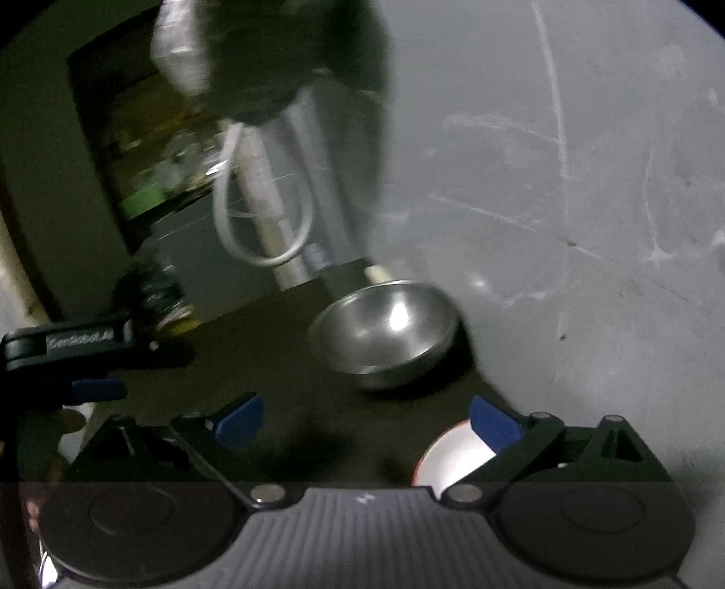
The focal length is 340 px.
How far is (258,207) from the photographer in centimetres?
68.5

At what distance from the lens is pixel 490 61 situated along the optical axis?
118 mm

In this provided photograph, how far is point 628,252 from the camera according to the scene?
0.101 m

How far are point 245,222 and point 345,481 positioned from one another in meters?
0.984

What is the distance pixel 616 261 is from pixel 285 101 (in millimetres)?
401

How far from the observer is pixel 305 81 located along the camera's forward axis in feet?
1.087

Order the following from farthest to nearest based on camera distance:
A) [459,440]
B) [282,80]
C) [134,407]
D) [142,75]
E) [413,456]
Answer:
[142,75] → [134,407] → [282,80] → [413,456] → [459,440]

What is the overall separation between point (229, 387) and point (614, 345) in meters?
0.349

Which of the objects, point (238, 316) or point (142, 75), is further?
point (142, 75)

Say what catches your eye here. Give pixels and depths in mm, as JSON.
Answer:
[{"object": "white bowl", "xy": [453, 453], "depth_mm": 182}, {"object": "steel bowl", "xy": [385, 333], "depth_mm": 314}, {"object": "grey wall", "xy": [566, 204], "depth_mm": 124}]

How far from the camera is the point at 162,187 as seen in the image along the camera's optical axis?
1496 mm

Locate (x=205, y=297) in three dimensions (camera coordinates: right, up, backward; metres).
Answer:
(-0.570, 0.065, -1.082)

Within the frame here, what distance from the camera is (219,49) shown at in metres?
0.201

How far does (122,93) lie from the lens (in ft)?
3.906

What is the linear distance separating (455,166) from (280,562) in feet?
0.709

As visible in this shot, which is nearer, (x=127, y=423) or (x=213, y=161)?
(x=127, y=423)

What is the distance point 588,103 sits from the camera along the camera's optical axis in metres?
0.086

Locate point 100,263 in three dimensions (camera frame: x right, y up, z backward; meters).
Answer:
(-1.464, 0.287, -1.396)
